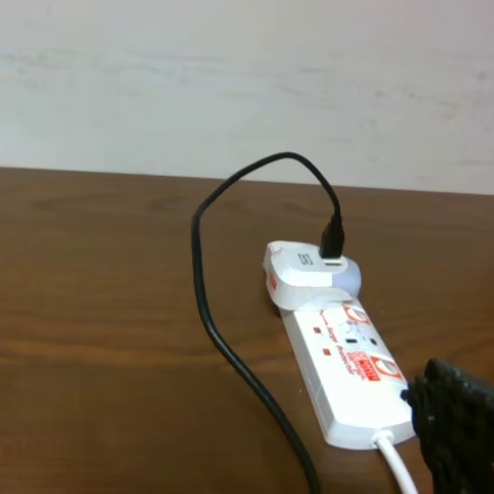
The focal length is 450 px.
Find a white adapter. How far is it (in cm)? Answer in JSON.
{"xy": [353, 376], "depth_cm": 29.3}
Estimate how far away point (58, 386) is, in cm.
30.1
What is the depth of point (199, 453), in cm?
26.5
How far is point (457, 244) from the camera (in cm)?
51.0
